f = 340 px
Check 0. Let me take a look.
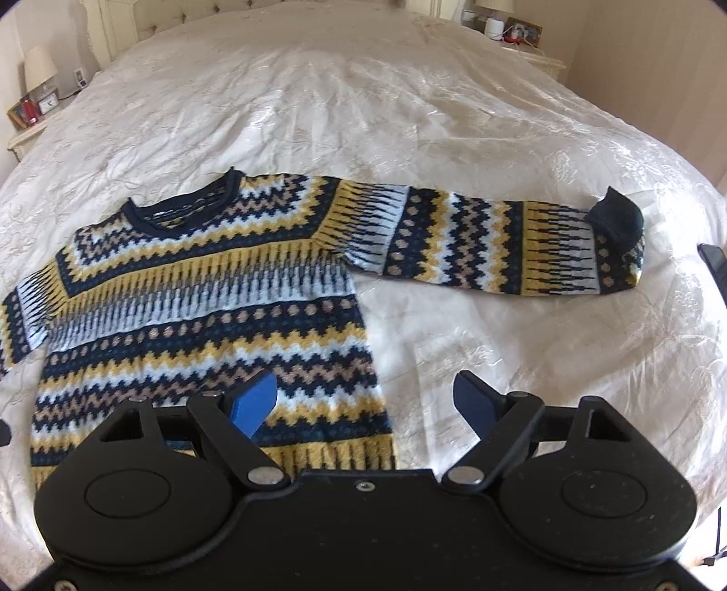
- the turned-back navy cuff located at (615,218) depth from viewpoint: 292 millimeters
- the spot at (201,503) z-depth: 45 millimeters
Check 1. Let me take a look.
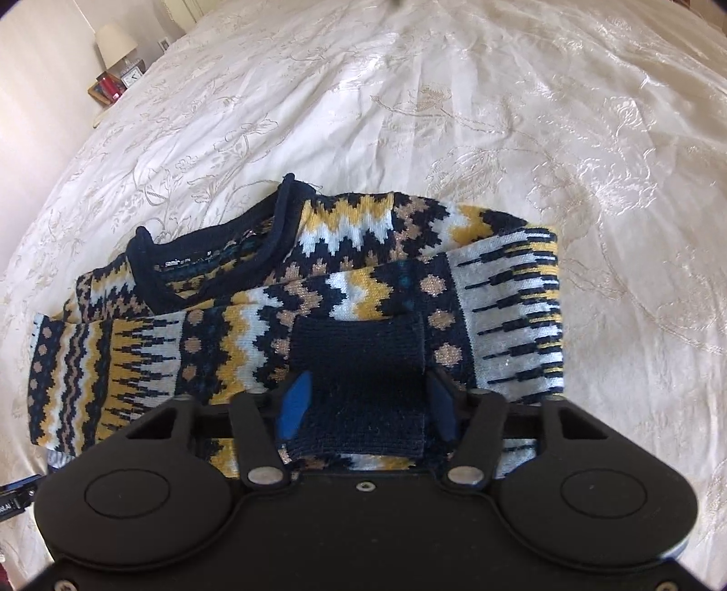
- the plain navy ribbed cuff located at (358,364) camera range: 154 millimeters
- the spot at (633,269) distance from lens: 135 millimeters
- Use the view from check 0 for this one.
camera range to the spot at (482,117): 489 millimeters
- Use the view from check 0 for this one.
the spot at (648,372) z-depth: 221 millimeters
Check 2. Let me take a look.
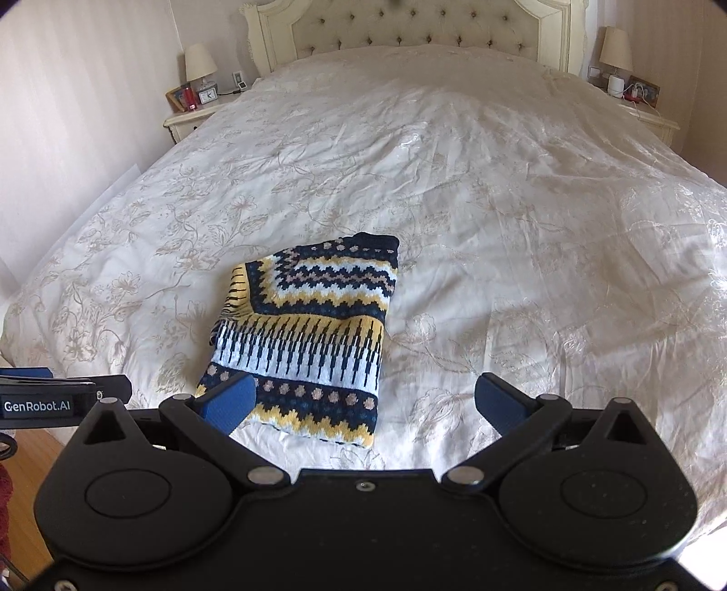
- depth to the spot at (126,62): 1162 millimeters
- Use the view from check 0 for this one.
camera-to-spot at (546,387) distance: 261 millimeters
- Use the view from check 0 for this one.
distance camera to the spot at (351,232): 371 millimeters
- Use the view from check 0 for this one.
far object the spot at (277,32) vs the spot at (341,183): The spot at (277,32)
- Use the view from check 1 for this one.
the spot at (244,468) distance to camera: 58 millimeters
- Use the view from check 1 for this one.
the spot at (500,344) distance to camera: 143 millimeters
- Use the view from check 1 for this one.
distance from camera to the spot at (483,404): 84 millimeters
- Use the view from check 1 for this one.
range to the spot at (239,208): 246 millimeters
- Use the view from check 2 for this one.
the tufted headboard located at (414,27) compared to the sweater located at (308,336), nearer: The sweater
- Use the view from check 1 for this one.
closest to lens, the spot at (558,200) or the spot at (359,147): The spot at (558,200)
